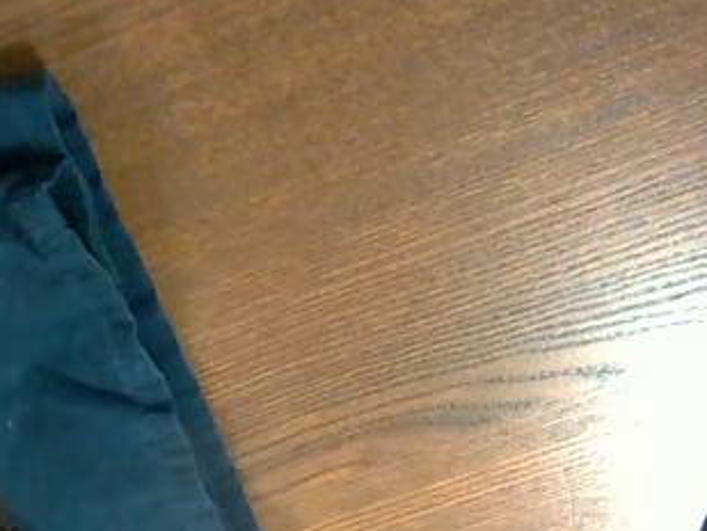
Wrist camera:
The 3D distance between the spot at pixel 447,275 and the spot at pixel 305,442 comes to eight centimetres.
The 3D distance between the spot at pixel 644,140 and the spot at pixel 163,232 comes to sixteen centimetres.
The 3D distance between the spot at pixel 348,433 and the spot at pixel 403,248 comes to seven centimetres.
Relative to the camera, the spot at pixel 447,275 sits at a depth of twenty-five centimetres.
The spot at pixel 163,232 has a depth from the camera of twenty-five centimetres.
